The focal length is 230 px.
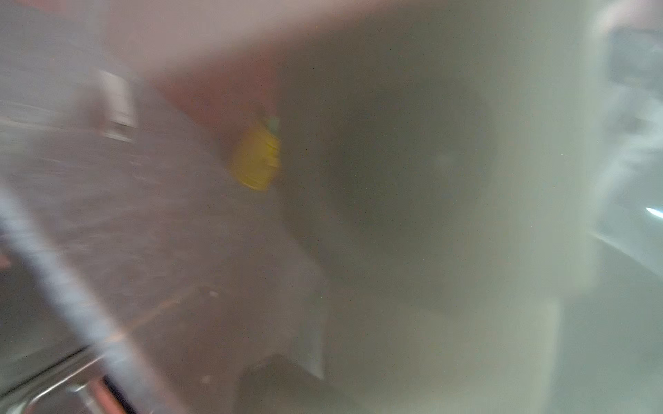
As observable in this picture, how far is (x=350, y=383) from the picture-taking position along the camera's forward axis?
0.216 feet

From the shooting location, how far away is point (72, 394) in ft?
0.413

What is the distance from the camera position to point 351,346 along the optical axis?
201 mm

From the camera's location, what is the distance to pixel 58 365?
0.130 m

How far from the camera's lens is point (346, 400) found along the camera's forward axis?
2.38 inches

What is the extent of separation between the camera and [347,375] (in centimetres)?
6.8

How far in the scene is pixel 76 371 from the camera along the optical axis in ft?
0.435
